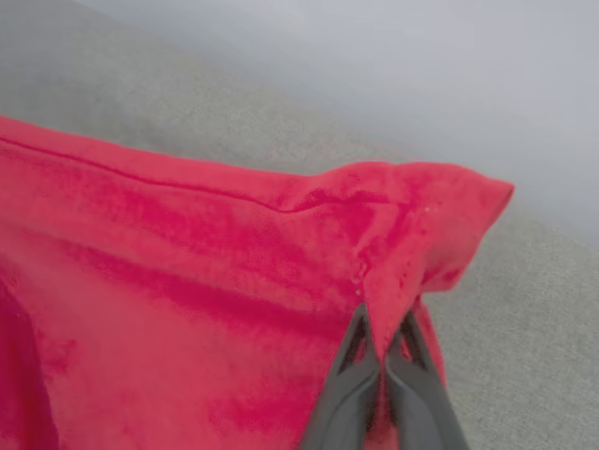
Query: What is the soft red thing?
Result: A piece of fabric
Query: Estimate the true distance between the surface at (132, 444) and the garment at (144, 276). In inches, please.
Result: 3.8 in
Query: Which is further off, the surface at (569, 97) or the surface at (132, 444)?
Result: The surface at (569, 97)
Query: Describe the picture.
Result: A gripper pinches the corner of a piece of red fabric above a plain grey surface.
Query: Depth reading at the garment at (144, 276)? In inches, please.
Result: 10.3 in
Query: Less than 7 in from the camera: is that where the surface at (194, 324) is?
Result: No
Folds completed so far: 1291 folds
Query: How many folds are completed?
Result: 1291 folds
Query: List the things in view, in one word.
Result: Fabric
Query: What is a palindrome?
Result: A palindrome is a word or phrase that reads the same forwards and backwards.
